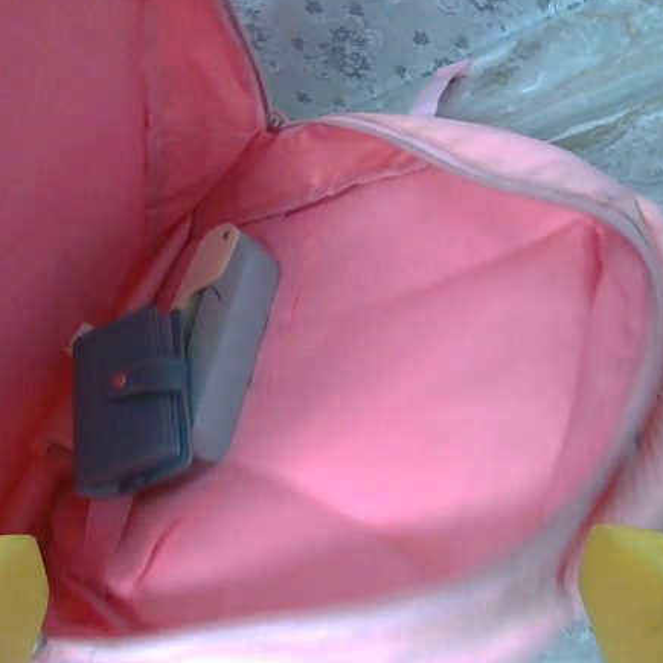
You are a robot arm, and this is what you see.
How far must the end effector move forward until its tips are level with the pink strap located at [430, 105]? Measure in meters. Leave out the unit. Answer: 0.401
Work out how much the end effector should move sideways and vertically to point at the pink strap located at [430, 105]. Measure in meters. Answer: right by 0.093 / up by 0.038
